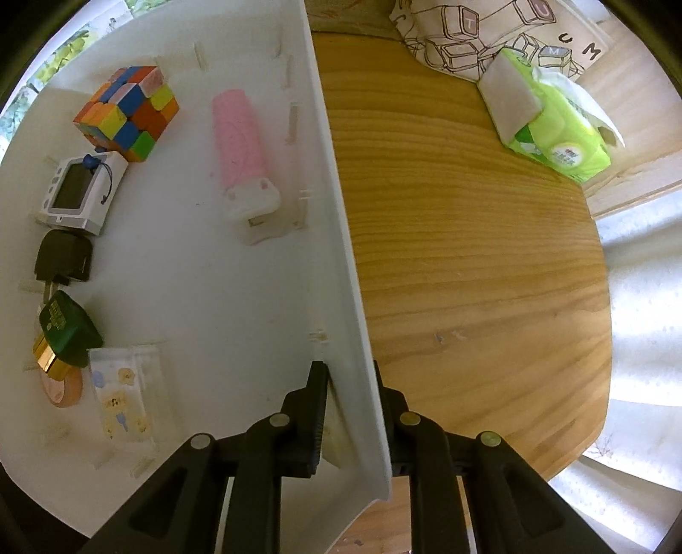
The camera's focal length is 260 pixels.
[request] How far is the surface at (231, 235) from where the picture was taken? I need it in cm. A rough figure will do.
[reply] 13 cm
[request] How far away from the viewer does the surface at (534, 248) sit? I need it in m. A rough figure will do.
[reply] 0.17 m
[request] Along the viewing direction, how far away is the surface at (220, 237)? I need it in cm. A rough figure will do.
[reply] 13 cm
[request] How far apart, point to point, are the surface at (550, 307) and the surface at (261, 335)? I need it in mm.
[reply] 224 mm
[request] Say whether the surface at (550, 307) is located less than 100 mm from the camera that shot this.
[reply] no
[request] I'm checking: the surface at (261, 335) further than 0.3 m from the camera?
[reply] no
